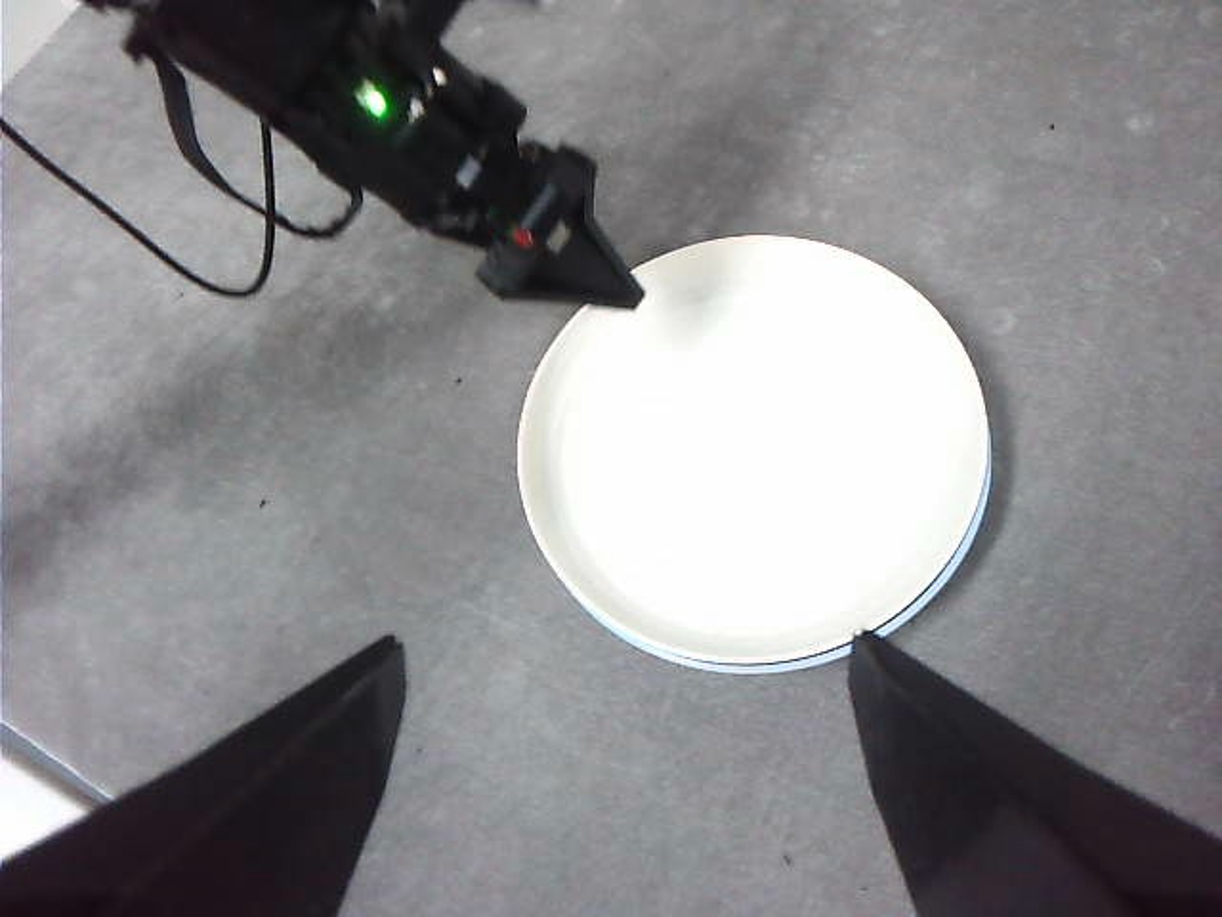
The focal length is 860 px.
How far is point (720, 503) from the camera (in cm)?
39.6
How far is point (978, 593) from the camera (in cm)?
35.7
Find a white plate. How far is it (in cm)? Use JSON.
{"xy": [753, 449], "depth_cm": 40.4}
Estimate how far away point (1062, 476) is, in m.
0.37
